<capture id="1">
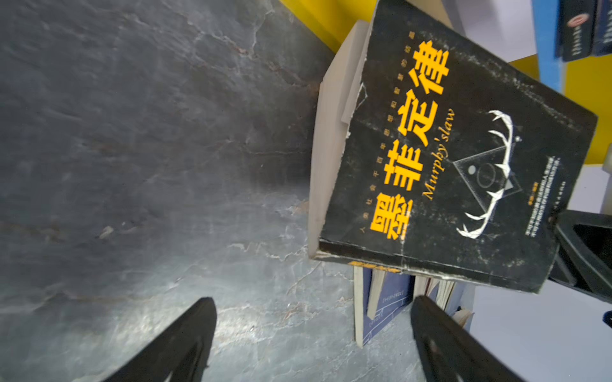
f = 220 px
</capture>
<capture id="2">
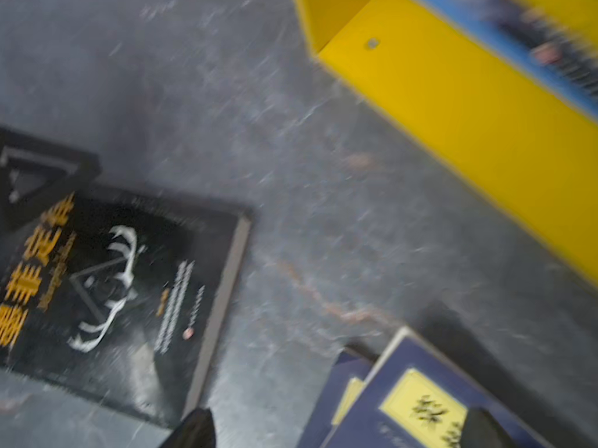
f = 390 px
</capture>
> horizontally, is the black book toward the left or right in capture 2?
left
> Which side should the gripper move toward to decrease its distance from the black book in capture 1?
right
